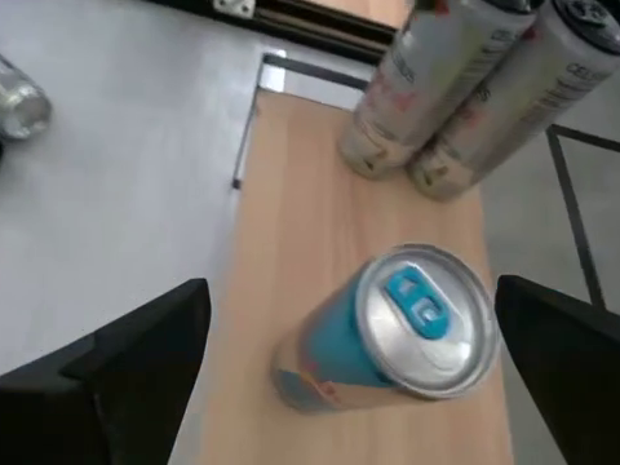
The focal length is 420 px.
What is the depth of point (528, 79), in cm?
22.8
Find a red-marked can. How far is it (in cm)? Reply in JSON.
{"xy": [456, 38], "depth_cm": 20.9}
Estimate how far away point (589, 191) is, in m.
1.93
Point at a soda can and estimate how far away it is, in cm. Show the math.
Pixel: (395, 342)
Edges: (376, 259), (390, 403)
Apparent size = √((390 − 376)² + (403 − 259)²) = 145 px
Physical size ≈ 4.9 cm
Distance from the camera = focal length × physical size / apparent size = 420 × 4.9 / 145 = 14.2 cm
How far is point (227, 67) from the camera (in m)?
0.53
